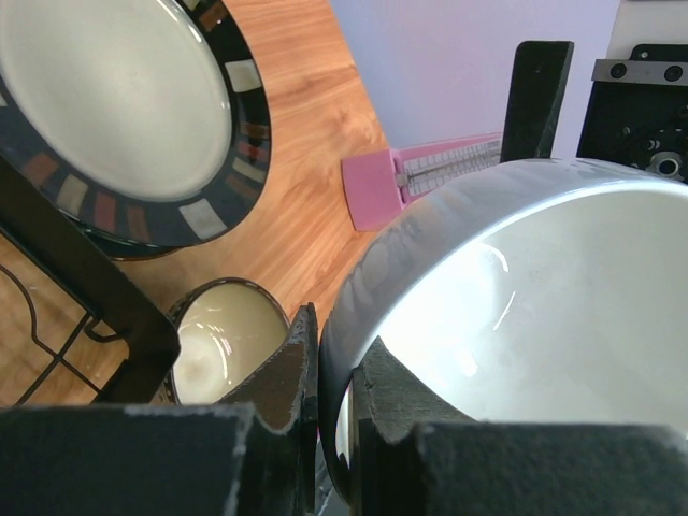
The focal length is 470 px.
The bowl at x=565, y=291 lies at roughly 0.152m from the camera.
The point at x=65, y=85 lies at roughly 0.260m from the camera.
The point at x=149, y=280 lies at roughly 0.329m from the camera.
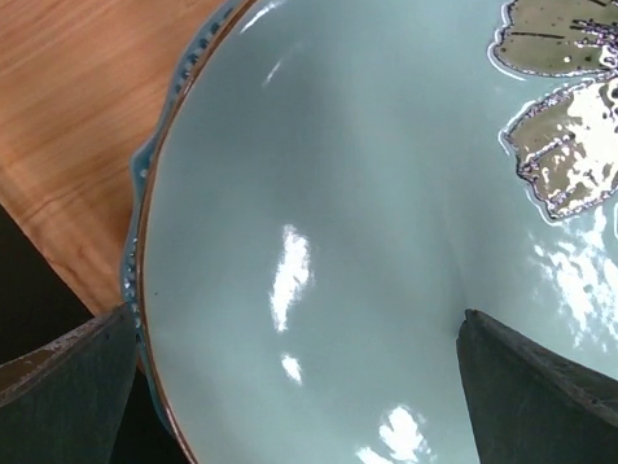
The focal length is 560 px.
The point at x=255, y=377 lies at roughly 0.158m from the camera.
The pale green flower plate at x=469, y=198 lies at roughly 0.145m from the camera.
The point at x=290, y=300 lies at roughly 0.154m from the camera.
